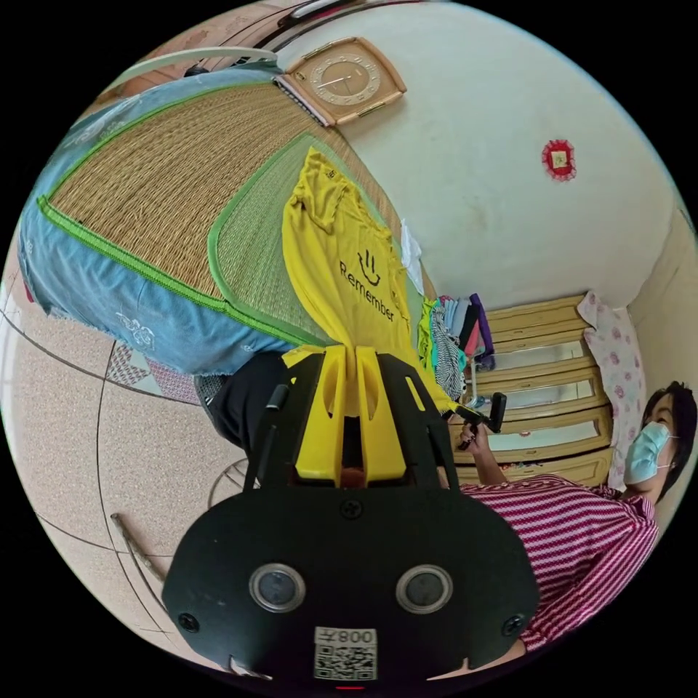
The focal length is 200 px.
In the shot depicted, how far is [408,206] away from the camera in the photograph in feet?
3.881

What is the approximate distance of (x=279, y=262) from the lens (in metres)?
0.379

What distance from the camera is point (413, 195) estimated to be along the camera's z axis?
1097 millimetres

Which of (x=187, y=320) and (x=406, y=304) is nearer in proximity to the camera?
(x=187, y=320)

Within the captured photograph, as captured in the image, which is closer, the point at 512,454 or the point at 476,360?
the point at 512,454

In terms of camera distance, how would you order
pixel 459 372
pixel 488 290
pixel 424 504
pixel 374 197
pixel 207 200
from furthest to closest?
pixel 488 290, pixel 459 372, pixel 374 197, pixel 207 200, pixel 424 504

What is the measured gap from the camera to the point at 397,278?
996 millimetres

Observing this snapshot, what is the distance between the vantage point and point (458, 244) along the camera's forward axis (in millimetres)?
1435

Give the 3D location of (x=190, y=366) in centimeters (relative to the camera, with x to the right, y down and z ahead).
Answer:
(-38.1, 2.6, 39.1)

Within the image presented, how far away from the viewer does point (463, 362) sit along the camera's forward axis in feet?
4.629

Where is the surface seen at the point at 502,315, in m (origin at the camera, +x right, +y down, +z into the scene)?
(1.857, -0.493, 2.099)

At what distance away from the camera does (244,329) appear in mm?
324

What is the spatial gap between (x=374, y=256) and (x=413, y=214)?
0.813 meters

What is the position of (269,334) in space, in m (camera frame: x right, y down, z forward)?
(-0.153, -0.037, 0.355)

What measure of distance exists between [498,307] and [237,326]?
2836mm

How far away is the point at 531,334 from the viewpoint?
5.973ft

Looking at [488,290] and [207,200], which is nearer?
[207,200]

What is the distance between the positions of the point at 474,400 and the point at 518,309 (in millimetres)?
1292

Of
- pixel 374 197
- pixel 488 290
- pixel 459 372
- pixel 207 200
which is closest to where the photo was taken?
pixel 207 200

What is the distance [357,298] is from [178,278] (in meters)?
0.493

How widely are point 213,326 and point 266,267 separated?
15.3cm

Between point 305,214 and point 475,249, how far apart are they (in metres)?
1.631

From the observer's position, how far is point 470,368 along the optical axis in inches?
79.97
